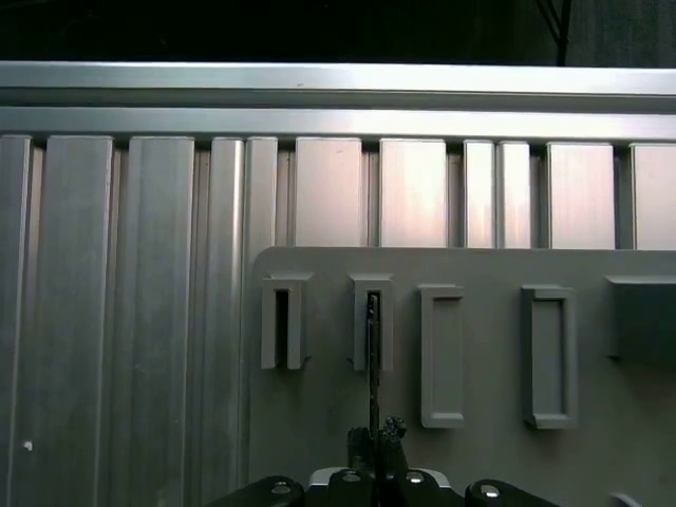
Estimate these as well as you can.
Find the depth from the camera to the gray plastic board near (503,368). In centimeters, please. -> 18
